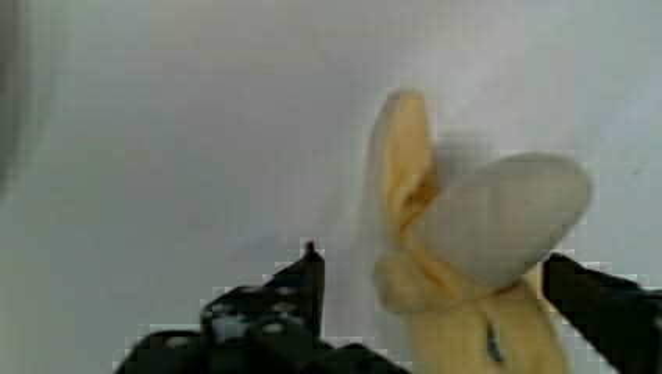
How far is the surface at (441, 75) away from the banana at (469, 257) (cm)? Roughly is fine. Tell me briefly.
Around 7 centimetres.

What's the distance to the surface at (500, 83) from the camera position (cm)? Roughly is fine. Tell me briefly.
Estimated at 18 centimetres.

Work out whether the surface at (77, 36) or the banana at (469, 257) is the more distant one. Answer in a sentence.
It would be the surface at (77, 36).

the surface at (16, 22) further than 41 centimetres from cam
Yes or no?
No.

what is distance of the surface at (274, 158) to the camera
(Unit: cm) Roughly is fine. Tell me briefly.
Around 18 centimetres.

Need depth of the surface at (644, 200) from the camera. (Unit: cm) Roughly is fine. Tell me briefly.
Around 17 centimetres.

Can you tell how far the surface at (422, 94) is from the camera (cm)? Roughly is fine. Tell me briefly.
18 centimetres or so.

